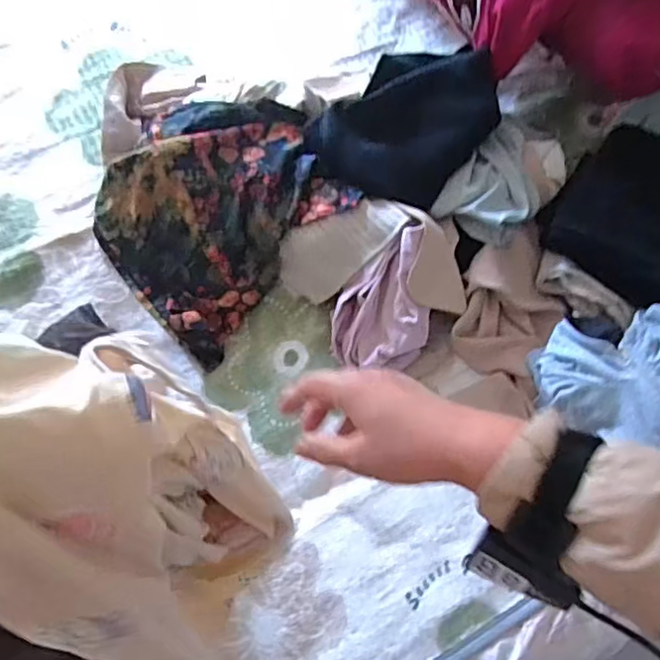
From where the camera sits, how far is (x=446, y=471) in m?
0.336

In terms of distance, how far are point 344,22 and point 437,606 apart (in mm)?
1077

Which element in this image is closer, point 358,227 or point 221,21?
point 358,227

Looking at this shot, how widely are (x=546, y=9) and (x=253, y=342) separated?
652 millimetres

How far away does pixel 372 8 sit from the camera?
1.289 metres

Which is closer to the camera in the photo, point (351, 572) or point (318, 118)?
point (351, 572)

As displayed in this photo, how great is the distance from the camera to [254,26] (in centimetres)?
128.8

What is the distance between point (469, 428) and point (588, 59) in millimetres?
795

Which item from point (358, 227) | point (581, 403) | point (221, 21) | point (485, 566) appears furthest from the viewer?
point (221, 21)

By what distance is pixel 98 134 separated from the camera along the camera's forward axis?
116.9cm

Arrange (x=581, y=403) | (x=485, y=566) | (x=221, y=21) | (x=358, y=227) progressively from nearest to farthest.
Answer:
1. (x=485, y=566)
2. (x=581, y=403)
3. (x=358, y=227)
4. (x=221, y=21)

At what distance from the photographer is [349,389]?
383 millimetres

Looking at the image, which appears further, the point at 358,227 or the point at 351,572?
the point at 358,227

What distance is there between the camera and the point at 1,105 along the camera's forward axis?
1.203 metres

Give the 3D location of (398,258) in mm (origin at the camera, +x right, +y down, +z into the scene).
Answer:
(106, -99, 917)

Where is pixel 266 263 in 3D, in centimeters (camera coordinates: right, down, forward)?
(-9.0, -9.3, 97.7)

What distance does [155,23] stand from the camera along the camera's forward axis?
128.4cm

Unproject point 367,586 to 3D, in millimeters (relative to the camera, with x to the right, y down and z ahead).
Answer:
(52, 357, 807)

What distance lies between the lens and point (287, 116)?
99.5cm

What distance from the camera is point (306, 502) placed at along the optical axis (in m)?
0.896

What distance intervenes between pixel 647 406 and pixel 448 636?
1.377 ft

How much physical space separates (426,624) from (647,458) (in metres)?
0.592

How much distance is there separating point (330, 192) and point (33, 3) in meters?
0.746
